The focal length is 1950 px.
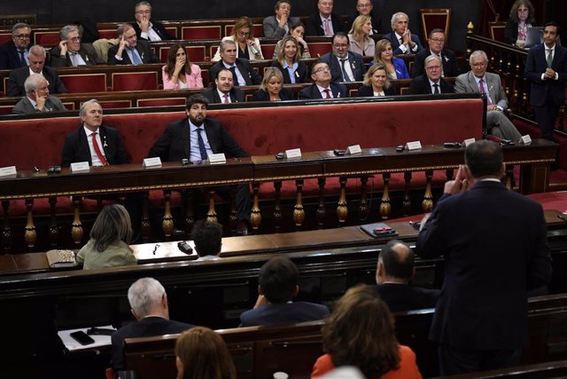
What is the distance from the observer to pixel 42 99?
44.9ft

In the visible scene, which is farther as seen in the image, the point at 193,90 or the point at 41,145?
the point at 193,90

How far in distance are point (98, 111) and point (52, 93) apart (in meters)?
3.40

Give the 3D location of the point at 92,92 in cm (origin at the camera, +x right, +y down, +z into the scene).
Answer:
(-152, -77, 1552)

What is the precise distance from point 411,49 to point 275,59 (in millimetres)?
2905

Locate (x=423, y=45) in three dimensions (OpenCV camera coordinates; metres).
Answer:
(1.64, -1.68, 22.87)

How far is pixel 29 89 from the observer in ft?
45.0

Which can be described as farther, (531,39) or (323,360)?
(531,39)

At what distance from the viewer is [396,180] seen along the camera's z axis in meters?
12.8

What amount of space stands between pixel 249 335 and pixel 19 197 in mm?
4375

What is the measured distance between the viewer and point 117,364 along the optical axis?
7137 mm

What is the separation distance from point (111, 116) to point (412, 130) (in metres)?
2.25

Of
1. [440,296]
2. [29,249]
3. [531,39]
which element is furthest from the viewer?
[531,39]

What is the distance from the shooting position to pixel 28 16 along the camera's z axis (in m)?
21.3

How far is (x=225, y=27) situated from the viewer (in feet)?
69.3

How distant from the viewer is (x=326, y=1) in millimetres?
20531

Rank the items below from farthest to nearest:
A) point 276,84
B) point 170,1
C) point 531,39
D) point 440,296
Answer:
point 170,1
point 531,39
point 276,84
point 440,296

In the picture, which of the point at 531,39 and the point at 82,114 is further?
the point at 531,39

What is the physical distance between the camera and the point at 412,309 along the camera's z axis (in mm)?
7270

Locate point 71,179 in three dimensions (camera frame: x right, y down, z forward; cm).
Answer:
(-120, -6, 1103)

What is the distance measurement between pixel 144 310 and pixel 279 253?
6.96 feet

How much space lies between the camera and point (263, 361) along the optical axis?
22.6 feet

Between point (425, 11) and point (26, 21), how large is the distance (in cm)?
476
